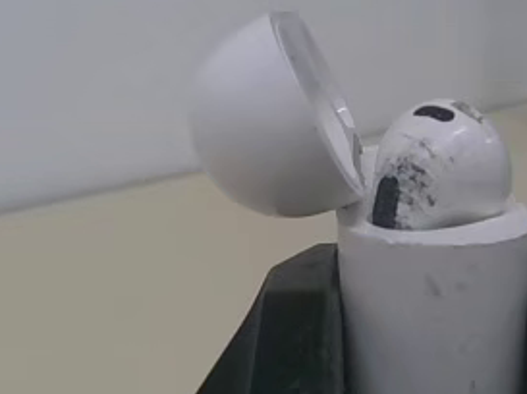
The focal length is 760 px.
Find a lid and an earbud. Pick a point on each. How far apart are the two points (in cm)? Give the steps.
Lid: at (277, 145), depth ≈ 7.2 cm
Earbud: at (444, 163), depth ≈ 7.6 cm
Gap in the image plane ≈ 1.6 cm
Depth gap = 7.6 − 7.2 = 0.4 cm
Distance = √(gap in the image plane² + depth gap²) = √(1.6² + 0.4²) = 1.6 cm
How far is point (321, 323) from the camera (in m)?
0.074
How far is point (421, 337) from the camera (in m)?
0.076
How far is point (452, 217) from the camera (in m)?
0.076
